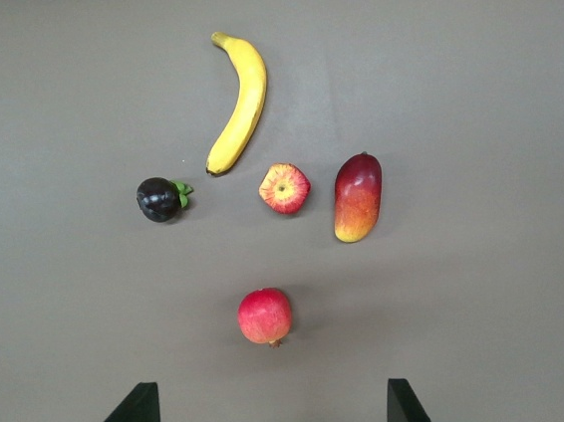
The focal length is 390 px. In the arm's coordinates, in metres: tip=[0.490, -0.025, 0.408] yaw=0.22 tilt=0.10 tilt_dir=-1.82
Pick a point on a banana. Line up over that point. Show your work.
Banana: at (249, 65)
Where the gripper would land: (305, 236)
Gap right in the image ≈ -0.066 m
Gap up in the image ≈ 0.233 m
Image right, in the arm's axes = (cos(yaw), sin(yaw)) = (cos(0.22), sin(0.22)) = (0.976, 0.218)
Image up, in the arm's axes = (-sin(yaw), cos(yaw)) = (-0.218, 0.976)
Move = gap right × image right + gap up × image up = -0.066 × (0.976, 0.218) + 0.233 × (-0.218, 0.976) = (-0.115, 0.213) m
Goal = tip + move = (0.490, -0.025) + (-0.115, 0.213) = (0.375, 0.188) m
Length of the move = √((-0.115)² + 0.213²) = 0.242 m
Lined up already (within 0.02 m)? 0.242 ≥ 0.02, so no
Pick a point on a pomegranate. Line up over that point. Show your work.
Pomegranate: at (264, 316)
Where the gripper would land: (305, 236)
Gap right in the image ≈ -0.056 m
Gap up in the image ≈ -0.100 m
Image right, in the arm's axes = (cos(yaw), sin(yaw)) = (cos(0.22), sin(0.22)) = (0.976, 0.218)
Image up, in the arm's axes = (-sin(yaw), cos(yaw)) = (-0.218, 0.976)
Move = gap right × image right + gap up × image up = -0.056 × (0.976, 0.218) + (-0.100) × (-0.218, 0.976) = (-0.033, -0.110) m
Goal = tip + move = (0.490, -0.025) + (-0.033, -0.110) = (0.457, -0.135) m
Length of the move = √((-0.033)² + (-0.110)²) = 0.115 m
Lined up already (within 0.02 m)? 0.115 ≥ 0.02, so no
